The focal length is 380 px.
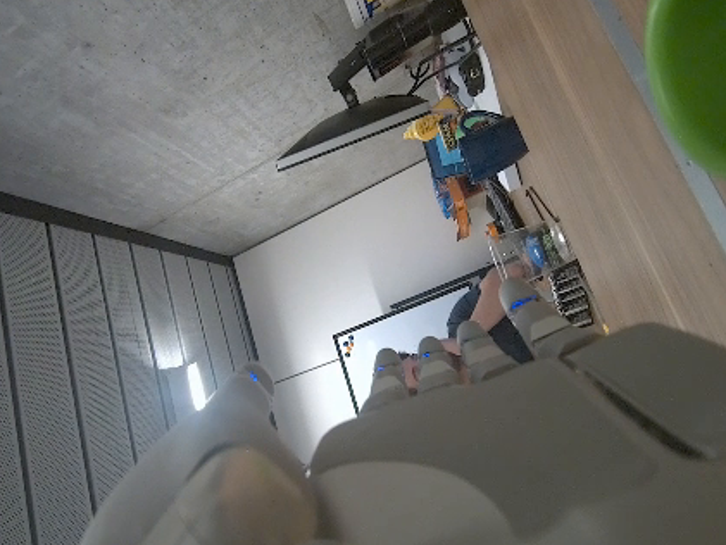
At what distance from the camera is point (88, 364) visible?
141.3 centimetres

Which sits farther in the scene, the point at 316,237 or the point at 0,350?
the point at 316,237

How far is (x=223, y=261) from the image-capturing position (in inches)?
99.52

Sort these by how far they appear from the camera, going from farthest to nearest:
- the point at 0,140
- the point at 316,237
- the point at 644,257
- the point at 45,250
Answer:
the point at 316,237
the point at 45,250
the point at 0,140
the point at 644,257

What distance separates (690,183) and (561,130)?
0.172 m

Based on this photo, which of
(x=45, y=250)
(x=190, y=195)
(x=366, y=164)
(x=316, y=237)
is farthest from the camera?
(x=316, y=237)

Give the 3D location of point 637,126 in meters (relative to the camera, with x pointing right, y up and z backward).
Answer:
(0.180, 0.088, -0.272)

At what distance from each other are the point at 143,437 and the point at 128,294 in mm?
605

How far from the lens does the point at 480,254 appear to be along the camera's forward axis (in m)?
2.184

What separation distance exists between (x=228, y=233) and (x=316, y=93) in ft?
3.637

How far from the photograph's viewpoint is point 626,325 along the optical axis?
0.406 m

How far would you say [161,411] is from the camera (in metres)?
1.651

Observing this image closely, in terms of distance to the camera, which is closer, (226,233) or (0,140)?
(0,140)

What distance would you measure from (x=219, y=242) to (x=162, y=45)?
1.395 meters

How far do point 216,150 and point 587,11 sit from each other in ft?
5.086

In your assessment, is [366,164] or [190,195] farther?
[366,164]

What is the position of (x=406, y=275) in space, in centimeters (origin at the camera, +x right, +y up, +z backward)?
(24.7, -1.8, -229.1)

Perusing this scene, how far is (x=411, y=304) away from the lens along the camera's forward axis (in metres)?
2.023

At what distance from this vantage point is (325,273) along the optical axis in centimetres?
244.2

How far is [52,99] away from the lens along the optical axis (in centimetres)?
109.6

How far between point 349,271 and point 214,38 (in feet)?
4.776

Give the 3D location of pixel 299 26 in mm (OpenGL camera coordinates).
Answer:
(-205, 707, -1220)

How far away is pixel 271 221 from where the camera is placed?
93.84 inches
